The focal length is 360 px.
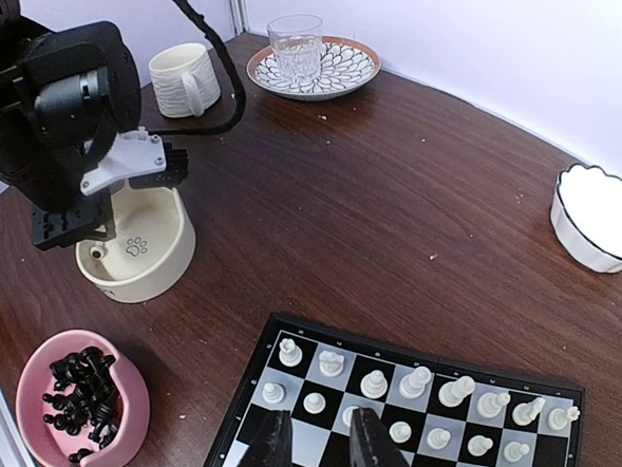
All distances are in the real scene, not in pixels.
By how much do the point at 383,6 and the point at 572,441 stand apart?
0.623 m

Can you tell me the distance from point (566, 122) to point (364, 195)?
1.118 feet

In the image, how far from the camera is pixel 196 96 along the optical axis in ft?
1.468

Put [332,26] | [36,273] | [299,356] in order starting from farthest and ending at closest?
1. [332,26]
2. [36,273]
3. [299,356]

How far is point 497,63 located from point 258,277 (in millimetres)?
450

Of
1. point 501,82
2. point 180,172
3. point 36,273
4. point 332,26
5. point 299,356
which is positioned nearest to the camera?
point 299,356

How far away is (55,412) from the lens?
0.785ft

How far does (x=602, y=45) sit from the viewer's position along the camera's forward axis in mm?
311

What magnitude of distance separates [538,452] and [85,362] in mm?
383

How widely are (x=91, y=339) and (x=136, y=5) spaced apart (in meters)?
0.605

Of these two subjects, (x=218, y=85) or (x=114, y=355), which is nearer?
(x=114, y=355)

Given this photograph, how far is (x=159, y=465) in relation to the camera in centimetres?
22.8

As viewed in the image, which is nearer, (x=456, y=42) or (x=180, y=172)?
(x=180, y=172)

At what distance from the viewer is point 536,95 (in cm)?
42.6

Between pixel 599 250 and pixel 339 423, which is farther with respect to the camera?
pixel 599 250

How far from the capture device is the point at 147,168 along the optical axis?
0.256 meters

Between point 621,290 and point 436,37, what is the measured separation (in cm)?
44.0

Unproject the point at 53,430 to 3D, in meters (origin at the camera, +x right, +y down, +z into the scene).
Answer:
(-0.232, 0.176, 0.230)

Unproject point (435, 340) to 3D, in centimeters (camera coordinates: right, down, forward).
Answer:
(10.5, 9.1, 28.3)

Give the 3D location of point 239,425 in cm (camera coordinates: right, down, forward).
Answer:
(-5.3, 14.2, 23.6)

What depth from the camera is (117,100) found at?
0.573 feet

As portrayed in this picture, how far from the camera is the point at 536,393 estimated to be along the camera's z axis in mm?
228

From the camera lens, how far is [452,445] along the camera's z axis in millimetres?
215
